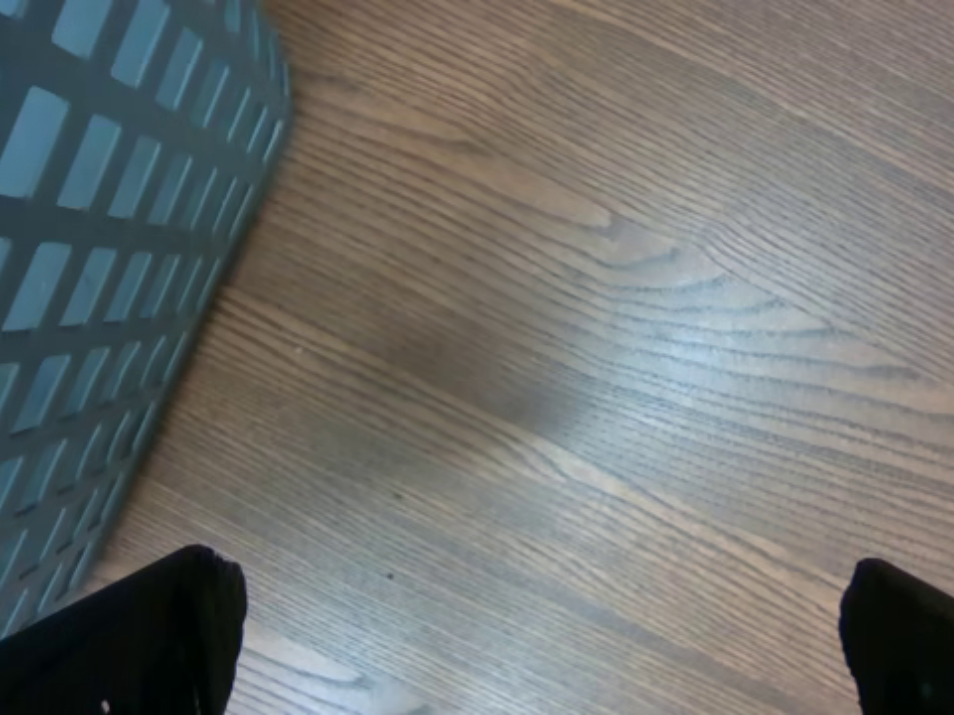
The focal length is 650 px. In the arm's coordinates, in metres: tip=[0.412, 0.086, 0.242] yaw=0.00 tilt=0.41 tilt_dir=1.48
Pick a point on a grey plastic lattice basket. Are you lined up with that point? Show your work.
Grey plastic lattice basket: pixel (92, 110)
Going straight down, the gripper lands at: (516, 398)
Offset right in the picture ~ -0.112 m
Offset up in the picture ~ 0.094 m
Picture right, in the arm's axes = (cos(yaw), sin(yaw)) = (cos(0.00), sin(0.00)) = (1.000, 0.000)
Picture up, in the arm's axes = (-sin(yaw), cos(yaw)) = (0.000, 1.000)
Move = offset right * picture right + offset up * picture up = -0.112 * (1.000, 0.000) + 0.094 * (0.000, 1.000) = (-0.112, 0.094) m
New position = tip + move = (0.412, 0.086) + (-0.112, 0.094) = (0.300, 0.180) m
Distance to move = sqrt((-0.112)**2 + 0.094**2) = 0.146 m
Lined up (within 0.02 m)? 0.146 >= 0.02, so no
